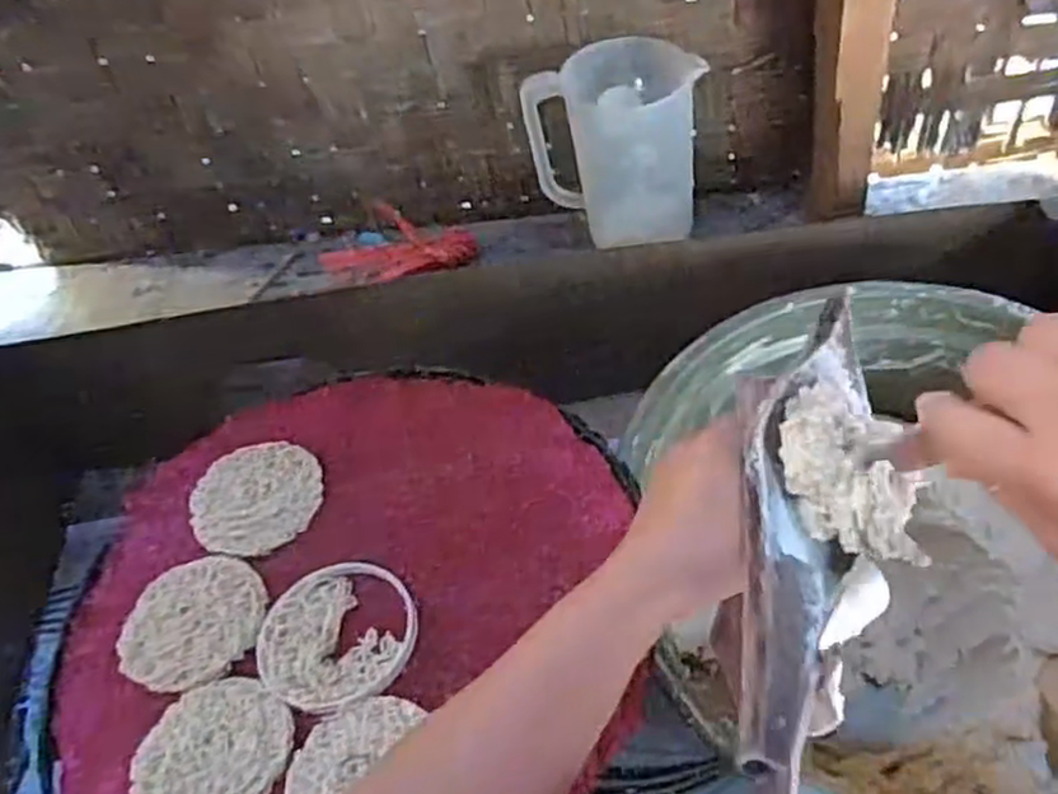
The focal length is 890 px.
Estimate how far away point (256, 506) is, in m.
0.571
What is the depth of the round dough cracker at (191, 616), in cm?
52.4
